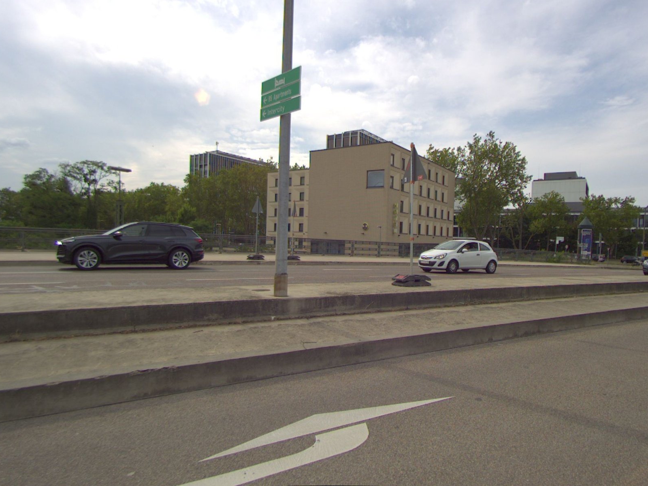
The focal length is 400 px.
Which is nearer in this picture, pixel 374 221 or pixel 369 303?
pixel 369 303

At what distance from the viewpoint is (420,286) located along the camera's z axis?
26.0 feet

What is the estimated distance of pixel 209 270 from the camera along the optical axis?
1359 centimetres

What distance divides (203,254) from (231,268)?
4.61 ft

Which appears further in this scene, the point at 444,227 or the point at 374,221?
the point at 444,227

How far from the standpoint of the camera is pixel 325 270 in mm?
14871

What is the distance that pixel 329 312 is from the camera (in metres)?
6.46

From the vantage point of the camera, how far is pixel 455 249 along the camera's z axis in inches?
675

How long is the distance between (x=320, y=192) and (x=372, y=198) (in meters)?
8.40

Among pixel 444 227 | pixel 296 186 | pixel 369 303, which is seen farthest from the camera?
pixel 296 186

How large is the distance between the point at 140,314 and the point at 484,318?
531 centimetres

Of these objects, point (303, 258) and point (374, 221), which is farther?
point (374, 221)

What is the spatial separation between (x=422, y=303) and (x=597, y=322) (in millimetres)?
3594

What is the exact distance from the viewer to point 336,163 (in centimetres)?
5487

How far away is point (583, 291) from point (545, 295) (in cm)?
171

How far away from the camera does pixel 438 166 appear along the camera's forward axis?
6513 cm

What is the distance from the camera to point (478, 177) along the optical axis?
68.8 metres

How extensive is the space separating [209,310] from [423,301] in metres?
4.01

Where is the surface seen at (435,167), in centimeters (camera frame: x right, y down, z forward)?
(1804, -1170, 6420)

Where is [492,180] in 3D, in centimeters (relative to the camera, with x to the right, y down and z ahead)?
(2933, -1048, 6859)

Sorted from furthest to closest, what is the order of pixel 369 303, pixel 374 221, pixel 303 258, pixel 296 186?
pixel 296 186 → pixel 374 221 → pixel 303 258 → pixel 369 303

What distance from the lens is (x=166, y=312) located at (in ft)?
17.6

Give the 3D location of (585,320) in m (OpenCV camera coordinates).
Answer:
(5.29, 1.50, 7.89)
